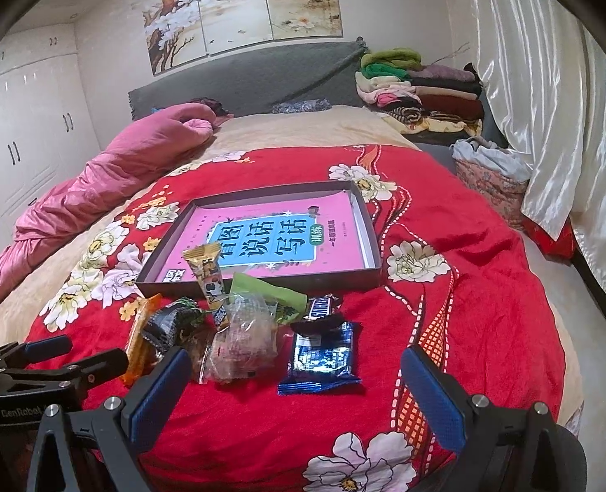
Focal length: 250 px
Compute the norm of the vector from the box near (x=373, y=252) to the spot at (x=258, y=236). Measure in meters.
About 0.167 m.
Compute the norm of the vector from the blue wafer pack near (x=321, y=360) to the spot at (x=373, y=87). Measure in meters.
About 1.829 m.
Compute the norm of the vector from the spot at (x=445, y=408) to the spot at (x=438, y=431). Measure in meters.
About 0.011 m.
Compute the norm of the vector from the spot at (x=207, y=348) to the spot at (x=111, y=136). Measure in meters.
About 2.982 m.
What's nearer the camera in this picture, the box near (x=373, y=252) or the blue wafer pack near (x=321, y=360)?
The blue wafer pack.
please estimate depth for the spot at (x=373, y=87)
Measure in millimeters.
About 1469 mm.
